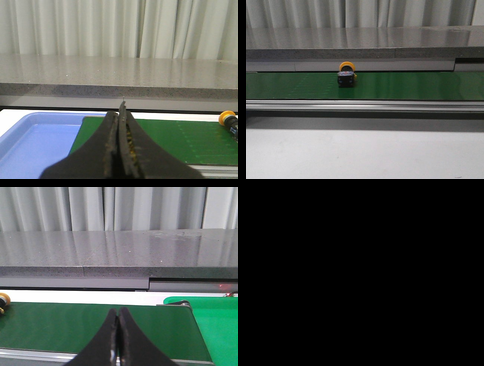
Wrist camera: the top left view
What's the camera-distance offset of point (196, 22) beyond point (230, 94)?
Just about 508 millimetres.
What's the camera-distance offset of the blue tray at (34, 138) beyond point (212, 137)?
Just about 94 millimetres.
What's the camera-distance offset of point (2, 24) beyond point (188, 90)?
Just about 493 millimetres.
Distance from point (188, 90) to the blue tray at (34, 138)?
Around 483 millimetres.
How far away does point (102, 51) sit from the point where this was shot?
That's 1234 millimetres.
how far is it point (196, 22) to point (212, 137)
Around 932 millimetres, point to point.
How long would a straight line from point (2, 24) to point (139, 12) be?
Somewhere around 835 millimetres.
